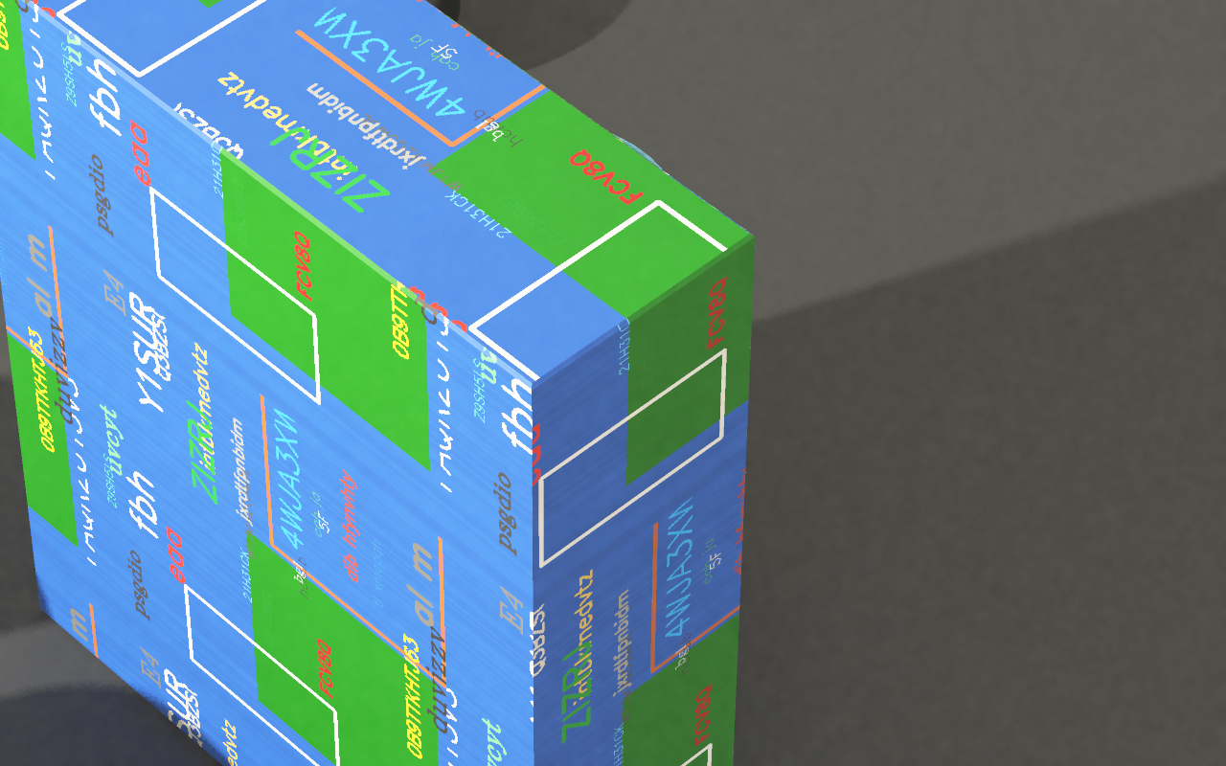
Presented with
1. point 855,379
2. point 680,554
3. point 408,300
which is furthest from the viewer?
point 855,379

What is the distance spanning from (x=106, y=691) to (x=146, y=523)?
0.069 meters

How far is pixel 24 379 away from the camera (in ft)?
3.459

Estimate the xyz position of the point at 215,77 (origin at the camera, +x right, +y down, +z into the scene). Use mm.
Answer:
(-79, -61, 942)

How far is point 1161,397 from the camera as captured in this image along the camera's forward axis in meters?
1.167

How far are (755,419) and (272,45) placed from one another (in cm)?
24.7

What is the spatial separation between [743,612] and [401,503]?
0.612 ft

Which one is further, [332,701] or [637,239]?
[332,701]

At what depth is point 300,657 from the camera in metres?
1.022

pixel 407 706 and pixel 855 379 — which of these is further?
pixel 855 379

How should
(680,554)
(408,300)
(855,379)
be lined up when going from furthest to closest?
(855,379), (680,554), (408,300)

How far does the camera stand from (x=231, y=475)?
3.282ft

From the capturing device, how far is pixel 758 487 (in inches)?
45.07

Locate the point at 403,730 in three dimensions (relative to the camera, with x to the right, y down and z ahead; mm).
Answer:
(-44, 73, 1002)

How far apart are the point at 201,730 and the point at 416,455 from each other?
0.562ft

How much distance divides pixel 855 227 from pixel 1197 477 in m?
0.117

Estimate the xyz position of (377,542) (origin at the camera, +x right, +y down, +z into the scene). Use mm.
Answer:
(-48, 32, 965)

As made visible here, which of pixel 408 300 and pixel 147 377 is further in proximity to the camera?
pixel 147 377

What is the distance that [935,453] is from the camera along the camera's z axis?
1153 mm

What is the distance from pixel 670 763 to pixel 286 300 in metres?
0.142

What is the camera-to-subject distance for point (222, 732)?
1074 mm

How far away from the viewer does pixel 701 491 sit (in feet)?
3.128

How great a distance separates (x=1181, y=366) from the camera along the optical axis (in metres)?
1.174
